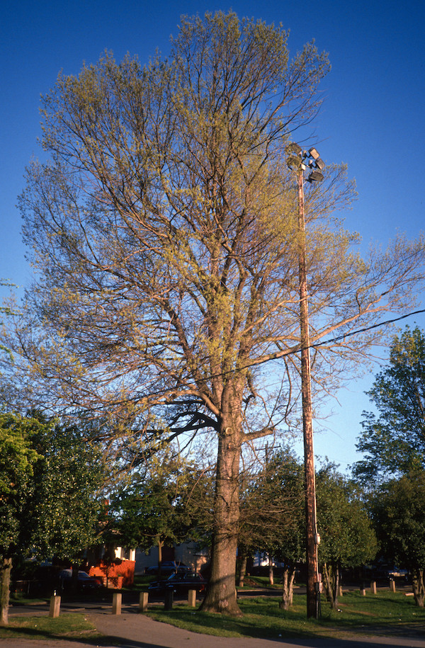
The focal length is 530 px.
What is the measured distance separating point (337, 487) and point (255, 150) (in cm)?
1519

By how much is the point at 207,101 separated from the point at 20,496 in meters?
11.9

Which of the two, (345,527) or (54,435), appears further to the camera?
(345,527)

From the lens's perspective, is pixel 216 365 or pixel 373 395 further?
pixel 373 395

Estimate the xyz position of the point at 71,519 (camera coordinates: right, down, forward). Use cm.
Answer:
(-372, 517, 1395)

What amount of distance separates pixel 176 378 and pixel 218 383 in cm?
257

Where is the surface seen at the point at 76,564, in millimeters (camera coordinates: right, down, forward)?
(-7334, 12954, 28359)

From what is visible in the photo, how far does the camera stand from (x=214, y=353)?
12609 mm

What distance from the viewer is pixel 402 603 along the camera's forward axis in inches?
1080

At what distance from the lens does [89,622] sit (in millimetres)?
14898

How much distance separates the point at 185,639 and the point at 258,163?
12497mm

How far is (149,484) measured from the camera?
13.6 m

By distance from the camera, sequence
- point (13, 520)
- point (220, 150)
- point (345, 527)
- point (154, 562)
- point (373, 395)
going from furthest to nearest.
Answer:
point (154, 562)
point (373, 395)
point (345, 527)
point (220, 150)
point (13, 520)

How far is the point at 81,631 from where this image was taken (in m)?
13.1

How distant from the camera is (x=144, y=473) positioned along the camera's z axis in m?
13.4

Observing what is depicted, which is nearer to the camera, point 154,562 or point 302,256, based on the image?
point 302,256

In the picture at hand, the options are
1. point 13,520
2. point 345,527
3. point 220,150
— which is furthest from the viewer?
point 345,527

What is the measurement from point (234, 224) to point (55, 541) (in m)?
10.1

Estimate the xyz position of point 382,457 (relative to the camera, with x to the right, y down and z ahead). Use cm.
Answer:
(1152, 901, 3566)

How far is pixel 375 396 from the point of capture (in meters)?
37.2

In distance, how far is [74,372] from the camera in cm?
1221

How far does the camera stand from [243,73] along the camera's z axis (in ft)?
50.5

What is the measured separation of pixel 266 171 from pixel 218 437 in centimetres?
787
